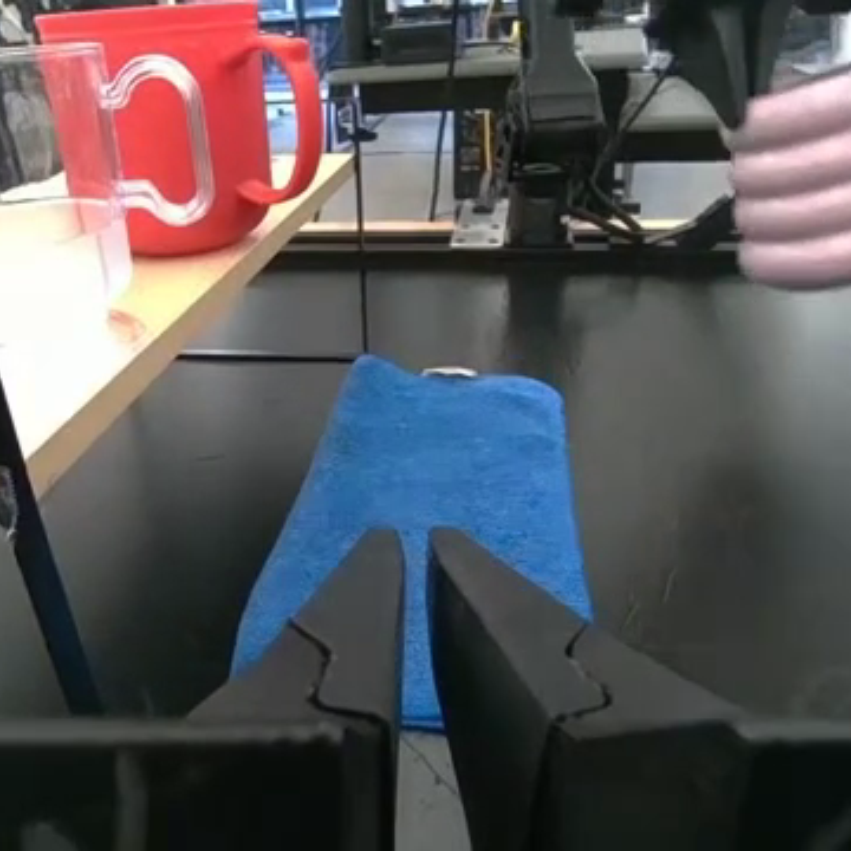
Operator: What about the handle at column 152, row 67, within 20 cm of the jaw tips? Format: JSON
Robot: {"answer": true}
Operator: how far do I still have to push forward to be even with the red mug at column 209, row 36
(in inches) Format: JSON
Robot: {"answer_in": 8.5}
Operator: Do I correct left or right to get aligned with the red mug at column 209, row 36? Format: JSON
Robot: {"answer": "left"}
